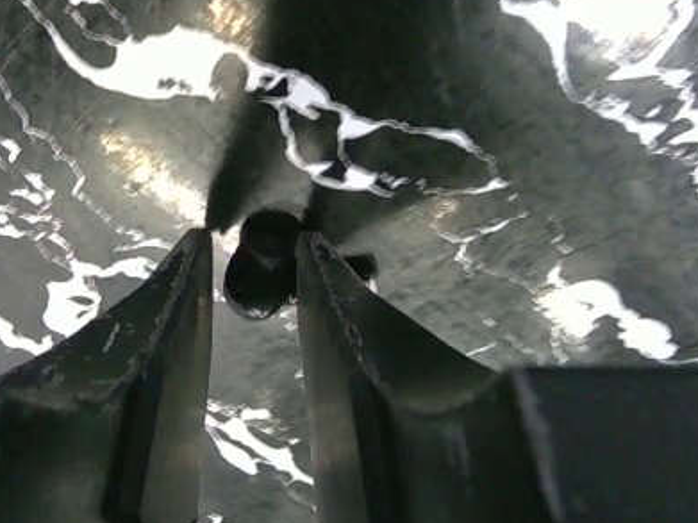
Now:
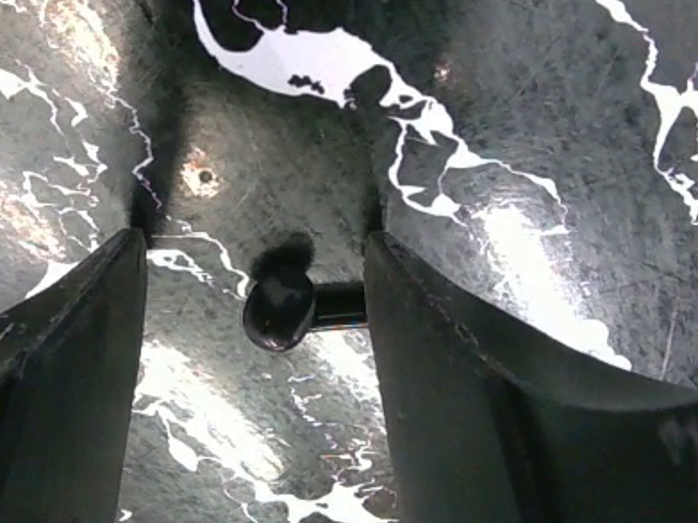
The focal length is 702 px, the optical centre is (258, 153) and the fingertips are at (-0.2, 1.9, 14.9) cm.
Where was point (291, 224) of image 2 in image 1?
[224, 219]
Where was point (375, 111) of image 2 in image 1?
[245, 97]
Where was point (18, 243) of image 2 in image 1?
[19, 270]
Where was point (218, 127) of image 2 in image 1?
[120, 141]
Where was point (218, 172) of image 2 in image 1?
[139, 182]
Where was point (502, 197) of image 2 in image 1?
[415, 158]
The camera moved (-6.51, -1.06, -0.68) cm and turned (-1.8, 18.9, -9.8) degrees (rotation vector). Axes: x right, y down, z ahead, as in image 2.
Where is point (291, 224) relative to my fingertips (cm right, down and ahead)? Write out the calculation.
Match in image 1: (224, 219)
Lens distortion: small
Without the rotation = (224, 219) rotated by (1.8, -18.9, 9.8) degrees = (-29, 173)
Disparity in x = -29 - 291 = -320 px
Pixels from centre = -29 - 258 = -287 px
Depth = (focal length * move right - pixels from centre * move ahead) / disparity = (702 * (-6.51) - (-287) * (-0.68)) / (-320) = (-4570.02 - 195.16) / (-320) = -4765.18 / (-320) = 14.9 cm
Right of the camera = (x - centre x) * depth / focal length = (291 - 258) * 14.9 / 702 = 0.7 cm
Down from the camera = (y - centre y) * depth / focal length = (224 - 153) * 14.9 / 702 = 1.5 cm
From the fingertips = (right, down, depth) - fingertips = (0.7, 1.5, 14.9) - (-0.2, 1.9, 14.9) = (0.9, -0.4, 0.0) cm
Between the fingers? yes
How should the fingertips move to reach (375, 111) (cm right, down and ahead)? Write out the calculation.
Match in image 1: (245, 97)
Lens distortion: small
Without the rotation = (245, 97) rotated by (1.8, -18.9, 9.8) degrees = (17, 48)
Disparity in x = 17 - 375 = -358 px
Pixels from centre = 17 - 258 = -241 px
Depth = (focal length * move right - pixels from centre * move ahead) / disparity = (702 * (-6.51) - (-241) * (-0.68)) / (-358) = (-4570.02 - 163.88) / (-358) = -4733.9 / (-358) = 13.2 cm
Right of the camera = (x - centre x) * depth / focal length = (375 - 258) * 13.2 / 702 = 2.2 cm
Down from the camera = (y - centre y) * depth / focal length = (111 - 153) * 13.2 / 702 = -0.8 cm
From the fingertips = (right, down, depth) - fingertips = (2.2, -0.8, 13.2) - (-0.2, 1.9, 14.9) = (2.4, -2.7, -1.7) cm
Between the fingers? no
